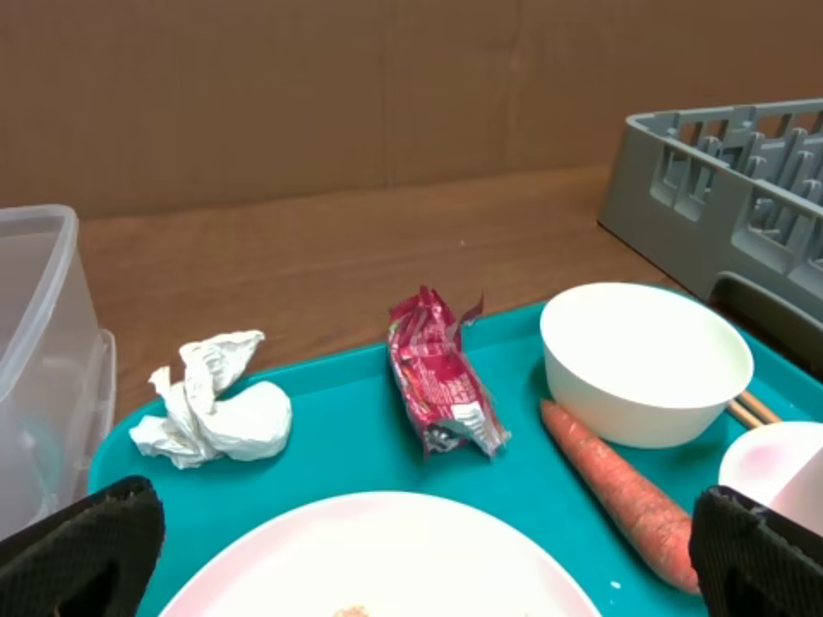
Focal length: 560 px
With respect to the picture, does the tray located at x=352, y=453 head down or up to reach the white plate located at x=398, y=554?
Answer: down
Answer right or left: which side of the red crinkled snack wrapper is the gripper on in the image?
Answer: left
What camera-frame translation would place the tray located at x=352, y=453 exactly where the bowl located at x=650, y=362 is (left/right, up/down, forward/back)? Give it in inches. Use signs: + is left and up and forward.
Answer: (-7.3, 1.8, 1.7)
